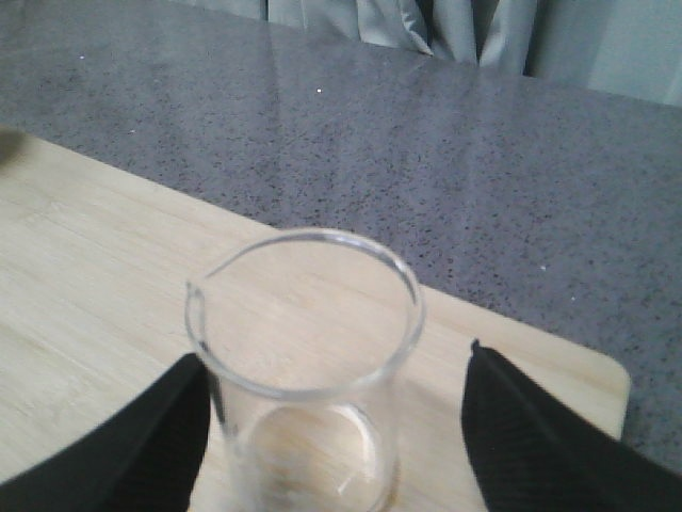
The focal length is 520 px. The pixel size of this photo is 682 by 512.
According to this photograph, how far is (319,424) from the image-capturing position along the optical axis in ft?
0.477

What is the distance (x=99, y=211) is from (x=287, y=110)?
18.2cm

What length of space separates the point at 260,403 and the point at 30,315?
0.100 meters

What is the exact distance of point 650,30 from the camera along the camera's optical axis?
0.411m

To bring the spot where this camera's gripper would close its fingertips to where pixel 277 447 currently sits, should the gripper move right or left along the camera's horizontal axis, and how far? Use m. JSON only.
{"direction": "left", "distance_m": 0.019}

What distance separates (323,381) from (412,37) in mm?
419

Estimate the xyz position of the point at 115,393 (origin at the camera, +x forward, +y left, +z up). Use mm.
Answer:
(159, 69, -45)

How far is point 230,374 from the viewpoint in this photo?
0.337 feet

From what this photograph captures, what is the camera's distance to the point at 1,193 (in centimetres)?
24.8

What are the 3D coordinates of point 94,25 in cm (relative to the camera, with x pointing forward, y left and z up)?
(55.1, 26.2, 23.0)

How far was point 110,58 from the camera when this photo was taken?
46.6 centimetres

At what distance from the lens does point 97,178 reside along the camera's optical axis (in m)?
0.262

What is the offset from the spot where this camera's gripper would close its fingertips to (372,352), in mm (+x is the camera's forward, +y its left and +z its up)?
(22, -7, 3)

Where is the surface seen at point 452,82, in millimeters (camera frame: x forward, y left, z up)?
(439, -90, 136)

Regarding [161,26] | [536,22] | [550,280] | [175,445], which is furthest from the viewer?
[161,26]

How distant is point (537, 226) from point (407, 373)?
14.0 cm

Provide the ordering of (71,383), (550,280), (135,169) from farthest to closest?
(135,169) > (550,280) > (71,383)

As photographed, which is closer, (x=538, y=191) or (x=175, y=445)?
(x=175, y=445)

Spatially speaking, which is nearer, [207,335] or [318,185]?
[207,335]

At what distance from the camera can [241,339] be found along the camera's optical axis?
0.444 ft

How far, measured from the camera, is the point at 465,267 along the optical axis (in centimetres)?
24.2

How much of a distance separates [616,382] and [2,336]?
0.659 feet

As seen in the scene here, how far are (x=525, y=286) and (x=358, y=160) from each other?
0.450 ft

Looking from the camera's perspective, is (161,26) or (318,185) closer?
(318,185)

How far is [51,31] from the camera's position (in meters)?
0.529

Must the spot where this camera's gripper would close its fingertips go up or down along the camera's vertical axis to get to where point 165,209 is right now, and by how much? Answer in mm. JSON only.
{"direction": "up", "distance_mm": 48}

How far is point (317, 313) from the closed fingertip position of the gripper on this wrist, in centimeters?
2.5
